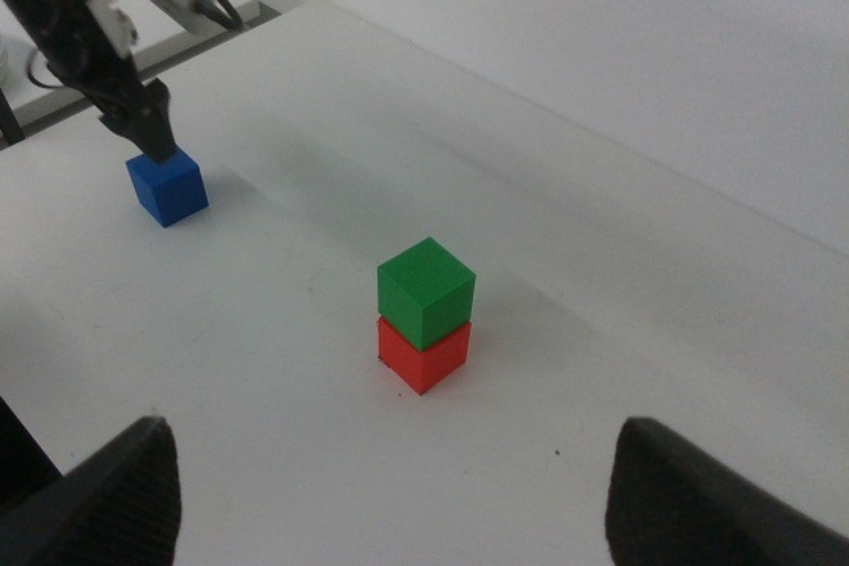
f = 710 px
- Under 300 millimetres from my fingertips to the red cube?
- Nope
